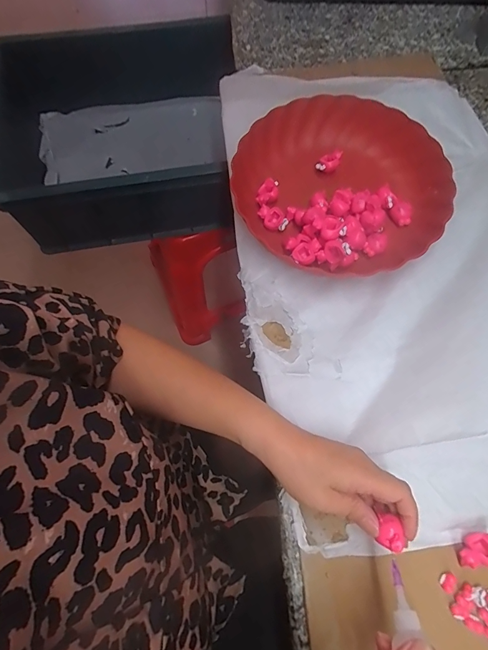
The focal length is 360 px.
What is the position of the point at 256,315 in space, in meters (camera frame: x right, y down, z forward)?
(0.014, -0.011, 0.407)

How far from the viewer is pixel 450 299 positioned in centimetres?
38.2

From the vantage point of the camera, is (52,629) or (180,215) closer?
(52,629)

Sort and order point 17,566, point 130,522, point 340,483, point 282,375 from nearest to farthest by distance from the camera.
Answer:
point 17,566, point 130,522, point 340,483, point 282,375

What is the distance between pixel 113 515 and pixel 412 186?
0.47 m

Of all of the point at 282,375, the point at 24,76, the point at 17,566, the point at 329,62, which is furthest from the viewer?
the point at 24,76

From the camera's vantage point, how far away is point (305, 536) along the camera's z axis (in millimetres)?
333

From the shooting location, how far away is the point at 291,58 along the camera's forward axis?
20.79 inches

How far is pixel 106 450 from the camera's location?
0.23 m

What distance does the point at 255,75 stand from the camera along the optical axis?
0.52 metres

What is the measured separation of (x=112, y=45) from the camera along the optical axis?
29.11 inches

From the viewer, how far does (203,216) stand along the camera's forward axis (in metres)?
0.71

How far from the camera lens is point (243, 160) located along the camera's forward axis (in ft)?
1.41

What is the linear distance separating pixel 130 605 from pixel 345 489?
6.60 inches

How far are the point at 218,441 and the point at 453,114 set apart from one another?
52.4cm

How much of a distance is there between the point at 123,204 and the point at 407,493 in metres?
0.58

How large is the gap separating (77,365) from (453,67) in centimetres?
64.4

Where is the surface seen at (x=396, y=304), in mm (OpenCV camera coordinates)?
(165, -23, 395)

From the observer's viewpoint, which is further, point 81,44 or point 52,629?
point 81,44

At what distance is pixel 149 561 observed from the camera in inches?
8.63

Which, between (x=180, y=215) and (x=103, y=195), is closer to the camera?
(x=103, y=195)

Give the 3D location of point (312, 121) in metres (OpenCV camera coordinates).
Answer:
(0.086, -0.256, 0.460)

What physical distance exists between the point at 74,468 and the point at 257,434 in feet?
0.49
